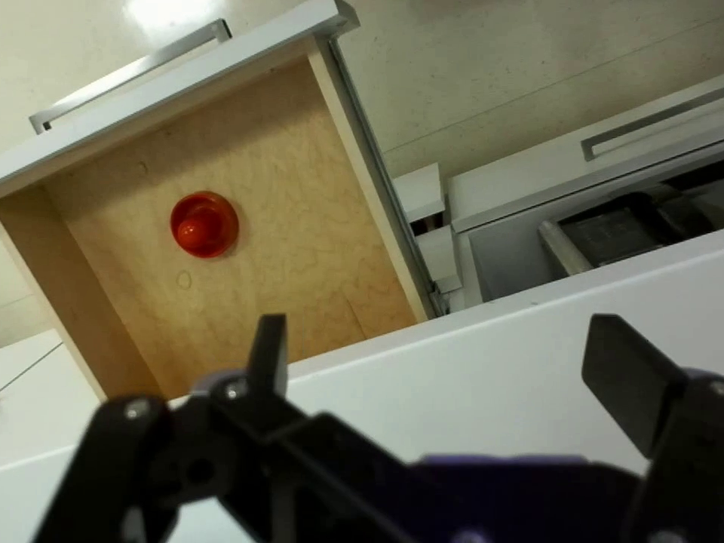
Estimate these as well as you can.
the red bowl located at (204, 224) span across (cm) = 7.4
